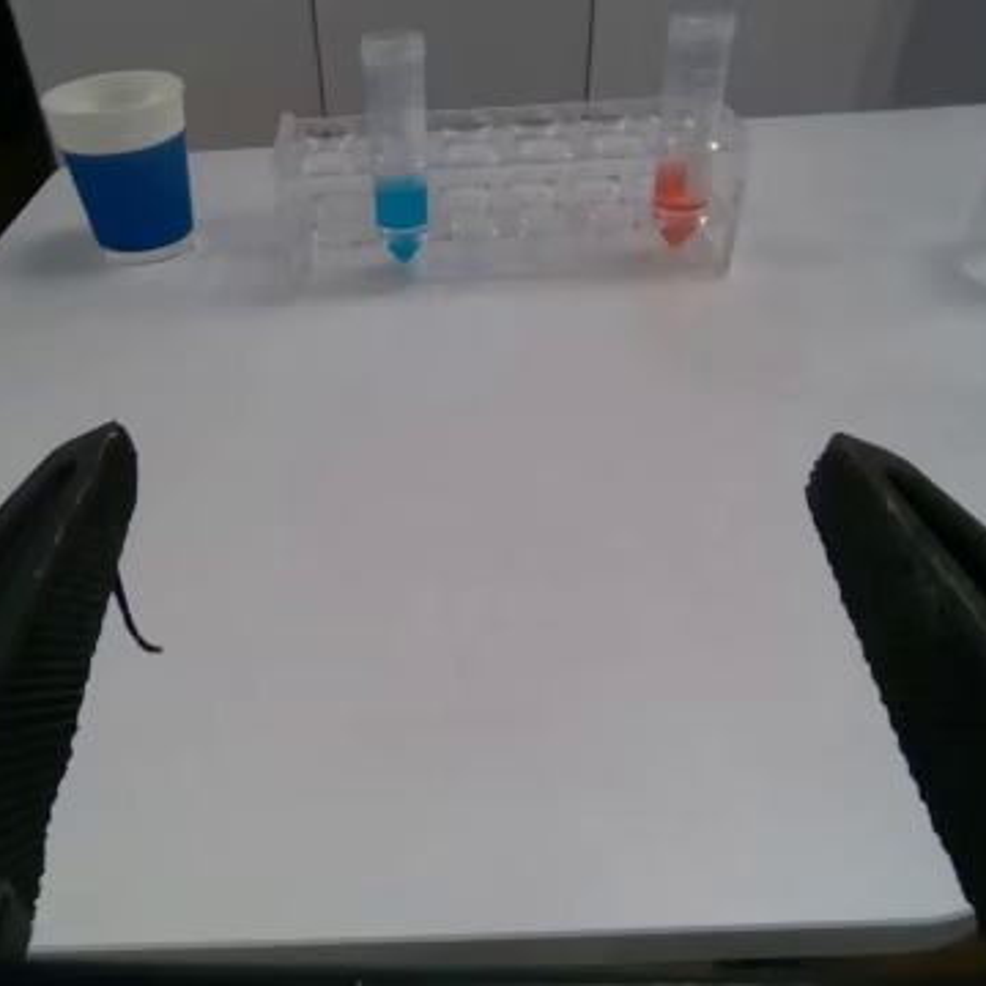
If a tool sweeps the cup leftward in the camera image, does the cup get closer to the blue-pigment test tube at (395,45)?
No.
A tight bounding box around the cup must grow to also include the blue-pigment test tube. Which side edge has to be pushed outward, the right or left one?
Right.
